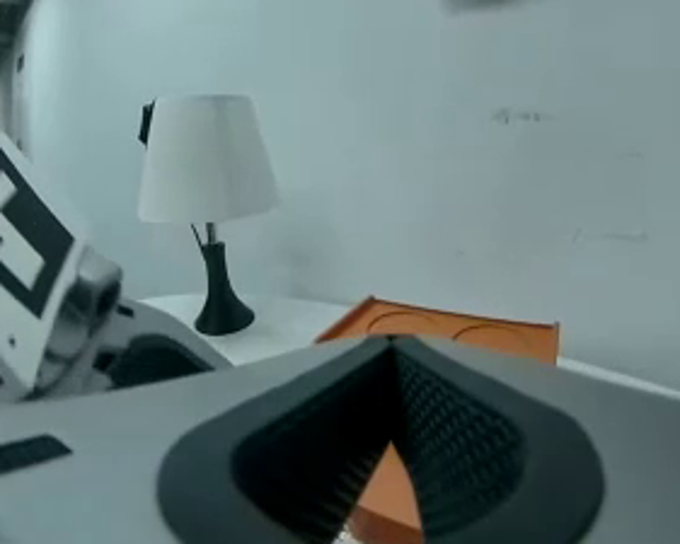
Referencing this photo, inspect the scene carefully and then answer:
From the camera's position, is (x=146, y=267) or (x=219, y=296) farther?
(x=146, y=267)

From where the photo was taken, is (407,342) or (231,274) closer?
(407,342)

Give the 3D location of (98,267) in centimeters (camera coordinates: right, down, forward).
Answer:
(-10.5, 0.3, 15.1)

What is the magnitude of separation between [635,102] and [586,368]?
334 millimetres

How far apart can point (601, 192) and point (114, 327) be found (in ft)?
1.554

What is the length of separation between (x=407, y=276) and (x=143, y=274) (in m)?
1.022

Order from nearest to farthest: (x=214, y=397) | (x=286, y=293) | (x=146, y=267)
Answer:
(x=214, y=397), (x=286, y=293), (x=146, y=267)

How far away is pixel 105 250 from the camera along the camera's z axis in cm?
145.3

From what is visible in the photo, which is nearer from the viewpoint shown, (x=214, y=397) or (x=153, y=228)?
(x=214, y=397)

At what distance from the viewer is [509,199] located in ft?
1.428

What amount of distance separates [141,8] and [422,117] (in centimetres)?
99.0

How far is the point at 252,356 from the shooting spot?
543 millimetres

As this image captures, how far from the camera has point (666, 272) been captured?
35.2cm

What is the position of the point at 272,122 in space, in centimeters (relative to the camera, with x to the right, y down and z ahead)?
(-13.1, -26.9, 63.4)

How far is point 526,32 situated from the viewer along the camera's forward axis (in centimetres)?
34.0

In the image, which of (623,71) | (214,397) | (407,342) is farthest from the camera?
(623,71)

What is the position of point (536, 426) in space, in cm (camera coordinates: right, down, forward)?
(3.8, 3.4, 7.1)

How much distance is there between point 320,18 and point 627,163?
0.509 m

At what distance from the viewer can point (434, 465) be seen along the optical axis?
0.100m

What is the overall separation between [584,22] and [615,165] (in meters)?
0.177

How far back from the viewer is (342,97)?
52.9 centimetres

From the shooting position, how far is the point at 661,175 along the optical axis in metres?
0.317

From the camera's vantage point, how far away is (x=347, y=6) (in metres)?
0.464
